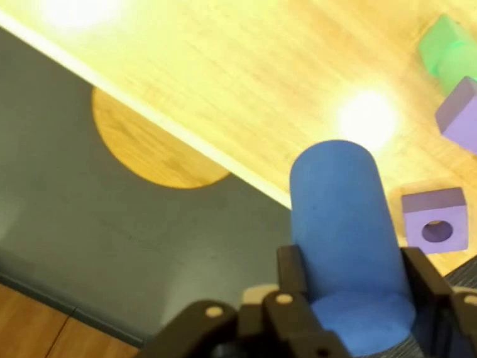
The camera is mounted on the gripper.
Q1. Is a finger opening of 10 mm too small for the blue cylinder?
A1. yes

Q2. The camera is staying still. Which way should the blue cylinder move so it's centred from side to side in the photo?
A2. left

